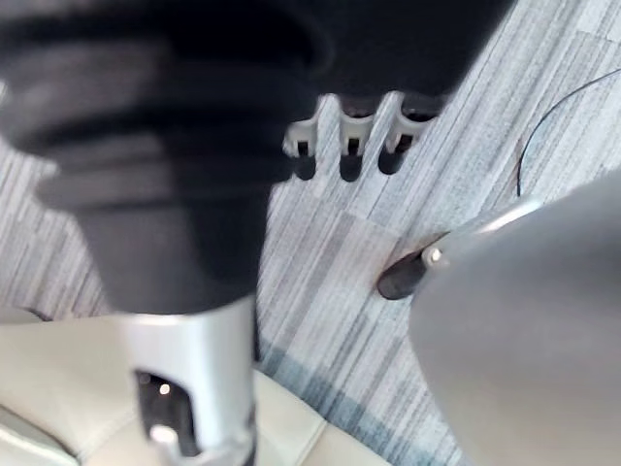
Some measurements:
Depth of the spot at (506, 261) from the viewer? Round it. That's 15 centimetres.
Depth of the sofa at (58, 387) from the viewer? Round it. That's 30 centimetres.
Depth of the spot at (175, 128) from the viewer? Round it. That's 4 centimetres.
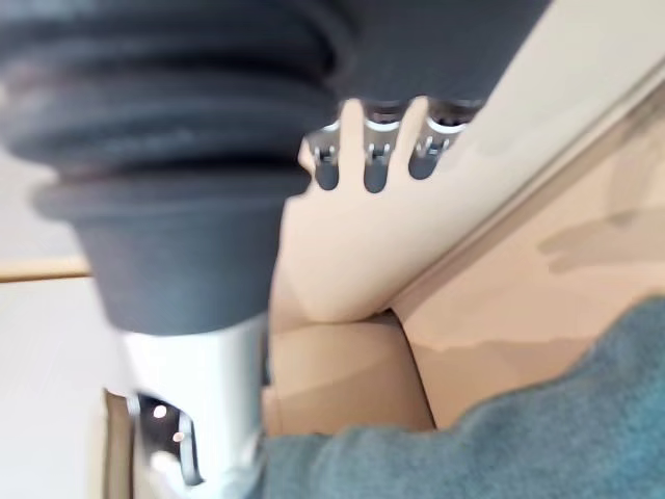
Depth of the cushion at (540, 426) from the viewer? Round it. That's 11 centimetres.
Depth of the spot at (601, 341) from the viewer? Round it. That's 13 centimetres.
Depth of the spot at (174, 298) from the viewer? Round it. That's 7 centimetres.
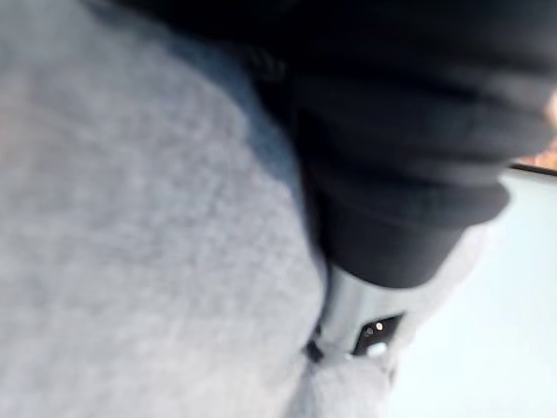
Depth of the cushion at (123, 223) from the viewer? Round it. That's 5 centimetres.
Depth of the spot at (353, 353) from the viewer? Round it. That's 10 centimetres.
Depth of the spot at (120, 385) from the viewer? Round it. That's 6 centimetres.
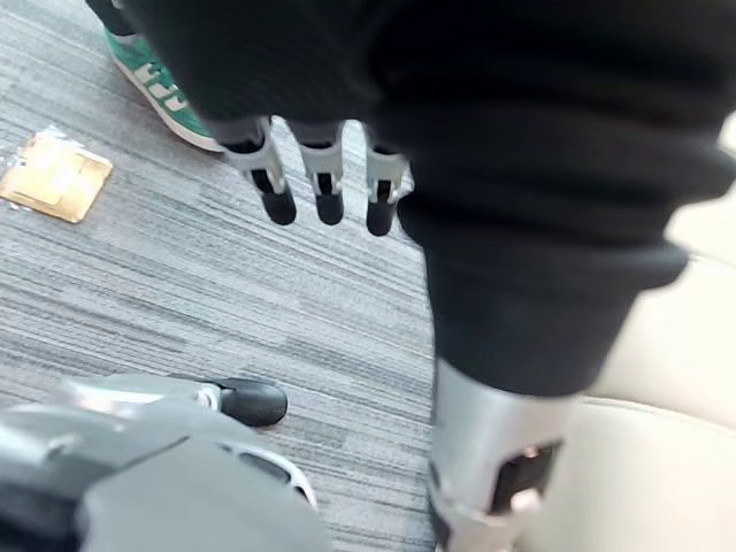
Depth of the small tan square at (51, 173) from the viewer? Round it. That's 48 centimetres.
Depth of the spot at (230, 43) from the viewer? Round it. That's 6 centimetres.
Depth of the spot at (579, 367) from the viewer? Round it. That's 8 centimetres.
